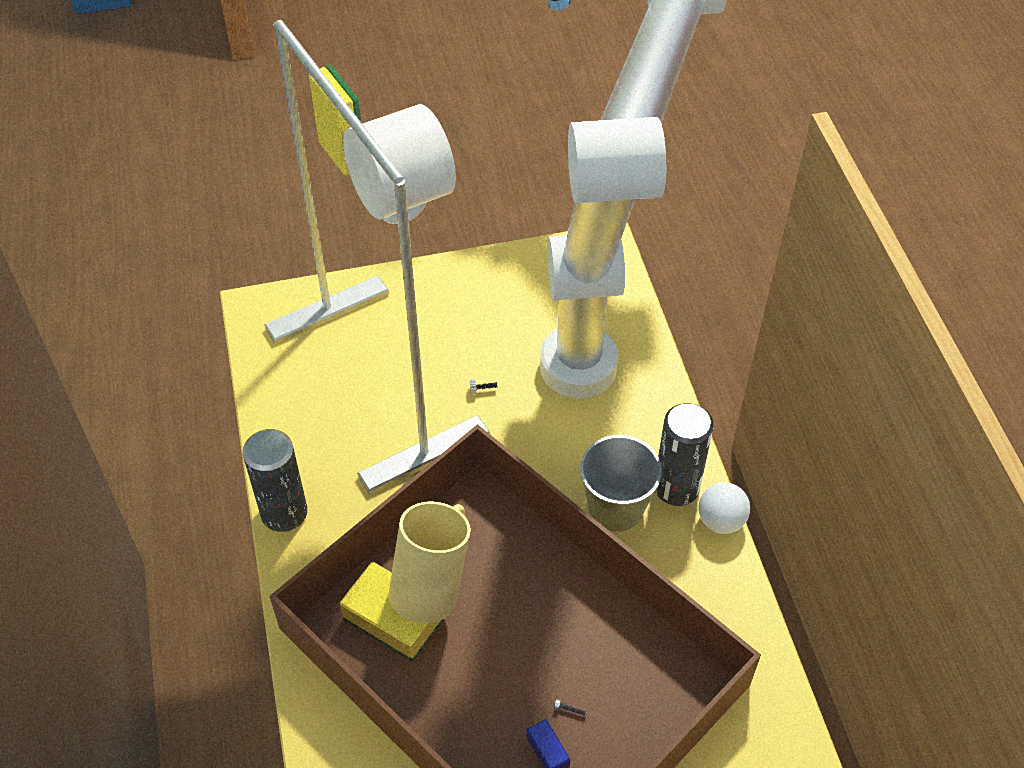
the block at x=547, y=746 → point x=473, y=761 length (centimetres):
8
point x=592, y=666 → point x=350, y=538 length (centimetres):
29
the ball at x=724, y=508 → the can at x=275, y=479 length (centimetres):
48
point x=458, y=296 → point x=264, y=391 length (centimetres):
28
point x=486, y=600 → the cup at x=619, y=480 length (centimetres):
21
